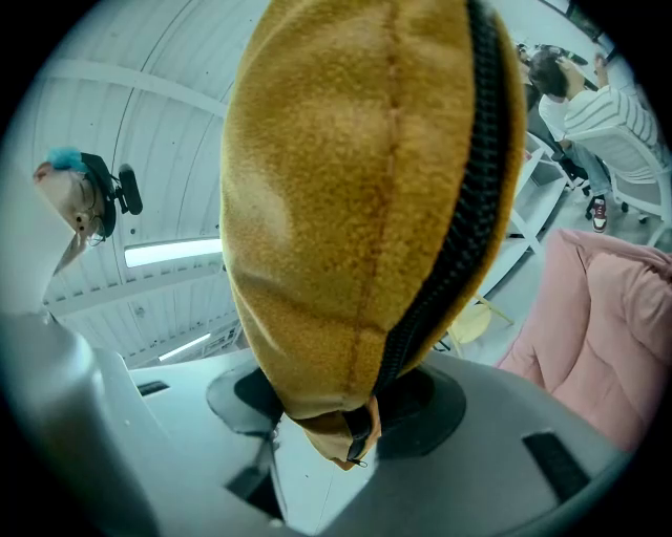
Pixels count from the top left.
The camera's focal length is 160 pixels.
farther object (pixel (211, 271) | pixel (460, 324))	Pixel (211, 271).
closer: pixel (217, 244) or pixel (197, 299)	Pixel (217, 244).
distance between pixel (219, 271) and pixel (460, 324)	10 ft.
